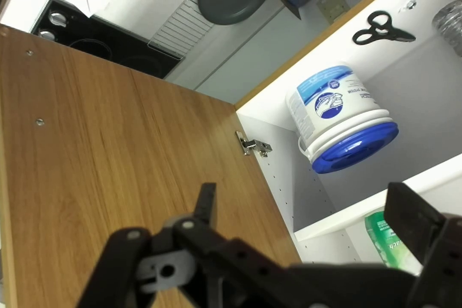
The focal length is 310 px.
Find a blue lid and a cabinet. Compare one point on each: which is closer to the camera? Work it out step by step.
Blue lid: at (356, 149), depth ≈ 63.4 cm
Cabinet: at (424, 111), depth ≈ 75.4 cm
Comparison: 63.4 < 75.4
Answer: blue lid
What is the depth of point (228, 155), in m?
0.591
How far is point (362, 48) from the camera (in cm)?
66.8
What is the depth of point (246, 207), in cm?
54.9
